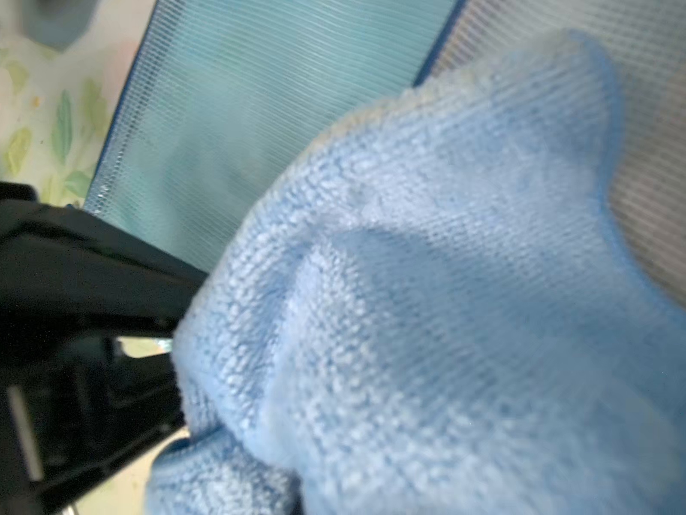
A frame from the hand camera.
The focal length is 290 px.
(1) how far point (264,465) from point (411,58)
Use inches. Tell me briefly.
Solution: As the crow flies, point (264,465) to point (411,58) is 5.3 inches.
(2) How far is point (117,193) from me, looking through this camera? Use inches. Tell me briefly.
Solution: Point (117,193) lies at roughly 6.8 inches from the camera.
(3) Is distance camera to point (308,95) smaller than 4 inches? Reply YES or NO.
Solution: NO
